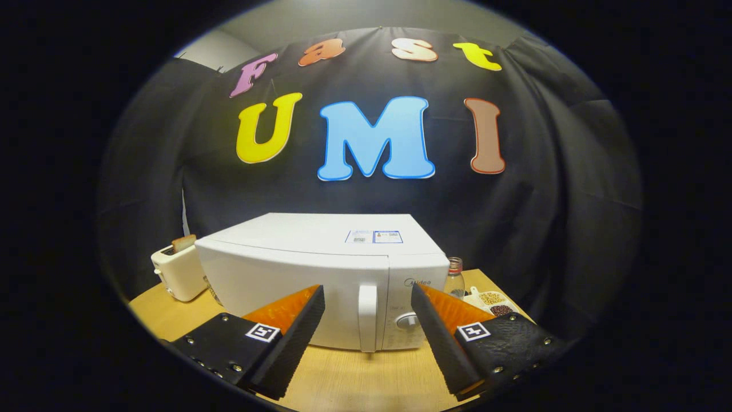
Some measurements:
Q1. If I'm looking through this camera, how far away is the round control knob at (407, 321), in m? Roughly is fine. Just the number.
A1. 0.19

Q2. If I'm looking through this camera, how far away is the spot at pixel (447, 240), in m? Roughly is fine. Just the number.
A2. 0.54

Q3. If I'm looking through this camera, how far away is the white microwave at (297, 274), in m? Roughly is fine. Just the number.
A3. 0.18

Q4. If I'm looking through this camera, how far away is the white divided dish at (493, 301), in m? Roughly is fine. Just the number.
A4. 0.33

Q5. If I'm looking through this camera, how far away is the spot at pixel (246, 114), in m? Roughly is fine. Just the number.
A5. 0.55

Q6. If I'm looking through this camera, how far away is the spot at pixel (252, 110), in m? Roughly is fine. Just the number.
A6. 0.55

